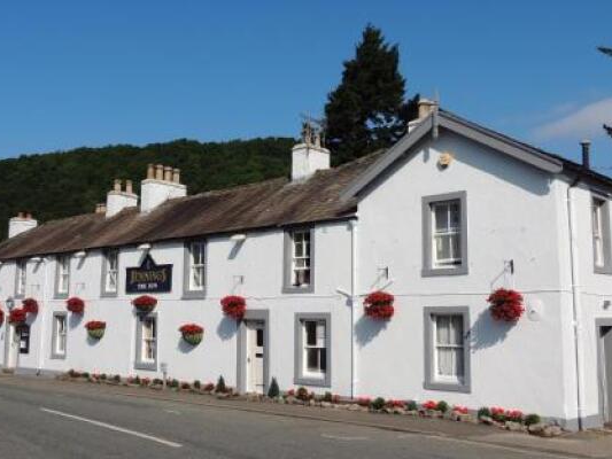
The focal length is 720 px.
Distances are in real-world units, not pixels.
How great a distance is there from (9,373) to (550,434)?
78.2ft

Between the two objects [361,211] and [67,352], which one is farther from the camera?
[67,352]

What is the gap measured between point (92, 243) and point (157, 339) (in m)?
5.99

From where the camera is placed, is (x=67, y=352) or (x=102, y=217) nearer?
(x=67, y=352)

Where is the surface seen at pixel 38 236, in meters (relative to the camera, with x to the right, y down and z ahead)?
(-12.92, 0.36, 34.30)

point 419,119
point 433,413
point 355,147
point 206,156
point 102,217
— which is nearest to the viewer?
point 433,413

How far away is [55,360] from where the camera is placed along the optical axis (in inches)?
1110

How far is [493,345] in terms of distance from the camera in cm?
1585

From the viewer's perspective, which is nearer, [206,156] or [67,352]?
[67,352]

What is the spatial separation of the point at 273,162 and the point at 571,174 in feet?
173

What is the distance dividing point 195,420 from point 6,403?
5684mm

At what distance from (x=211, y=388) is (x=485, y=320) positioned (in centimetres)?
926

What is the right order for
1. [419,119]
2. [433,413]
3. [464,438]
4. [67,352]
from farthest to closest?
[67,352]
[419,119]
[433,413]
[464,438]

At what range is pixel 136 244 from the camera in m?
25.5

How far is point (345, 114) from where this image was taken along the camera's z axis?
51236mm

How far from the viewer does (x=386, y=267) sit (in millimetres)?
18103

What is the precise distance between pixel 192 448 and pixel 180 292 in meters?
12.8

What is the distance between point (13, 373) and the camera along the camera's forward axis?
30.2m

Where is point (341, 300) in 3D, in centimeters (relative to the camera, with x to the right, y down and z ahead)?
(94, 186, 1896)

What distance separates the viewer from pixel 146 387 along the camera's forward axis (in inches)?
928

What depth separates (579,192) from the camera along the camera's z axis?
16230 mm

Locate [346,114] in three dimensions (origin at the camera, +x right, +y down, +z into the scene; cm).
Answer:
(285, -820, 5118)

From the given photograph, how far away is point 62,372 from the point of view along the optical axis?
27.7 metres
